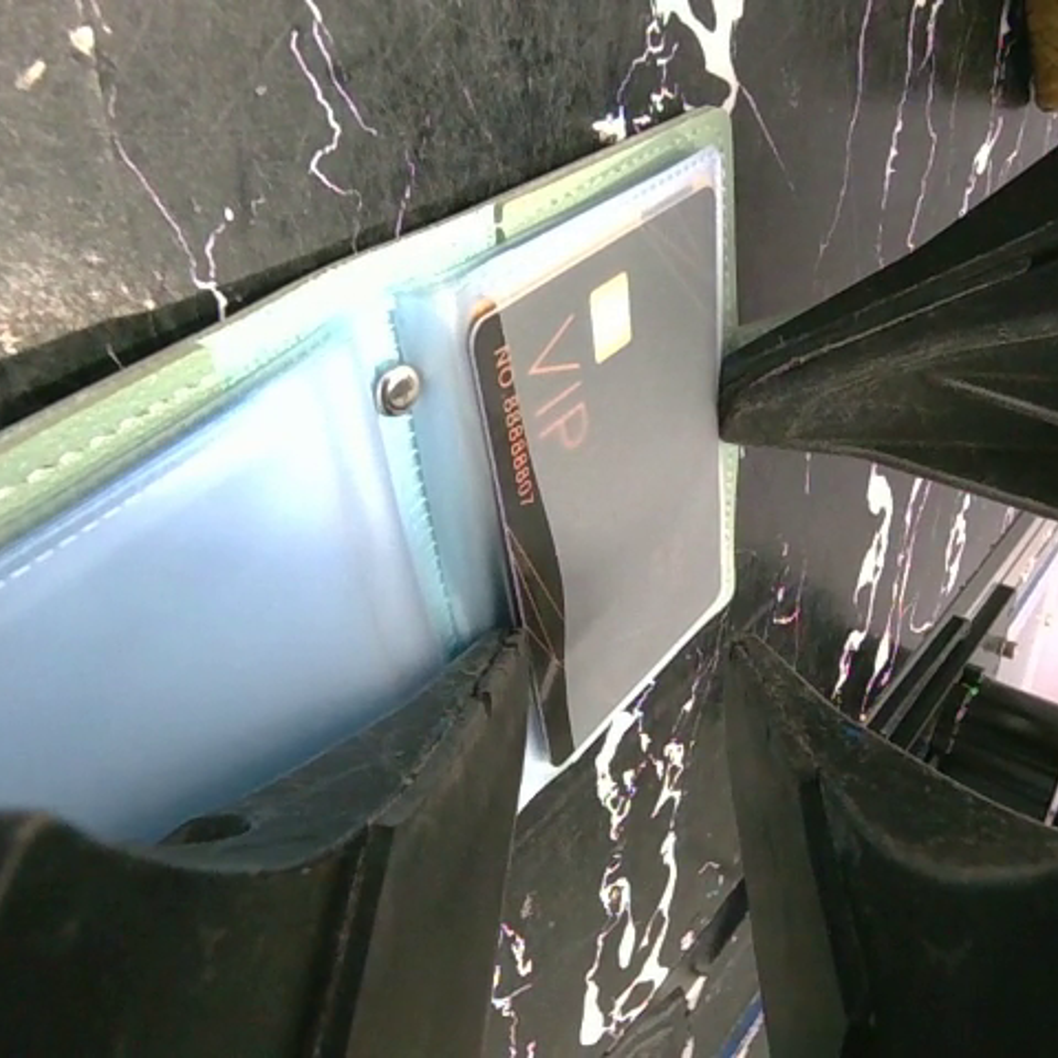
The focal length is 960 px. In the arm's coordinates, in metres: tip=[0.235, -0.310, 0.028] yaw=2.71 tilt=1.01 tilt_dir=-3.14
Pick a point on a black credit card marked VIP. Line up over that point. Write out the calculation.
Black credit card marked VIP: pixel (611, 497)
Going straight down, the gripper lands at: (575, 632)
Offset right in the image ≈ 0.010 m
Offset up in the image ≈ 0.020 m
Image right, in the arm's axes = (cos(yaw), sin(yaw)) = (cos(2.71), sin(2.71)) = (-0.908, 0.418)
Image up, in the arm's axes = (-sin(yaw), cos(yaw)) = (-0.418, -0.908)
Move = offset right × image right + offset up × image up = 0.010 × (-0.908, 0.418) + 0.020 × (-0.418, -0.908) = (-0.017, -0.014) m
Target = tip + move = (0.235, -0.310) + (-0.017, -0.014) = (0.218, -0.324) m
Distance to move = √((-0.017)² + (-0.014)²) = 0.022 m
Lined up before the move (within 0.02 m)? 0.022 ≥ 0.02, so no
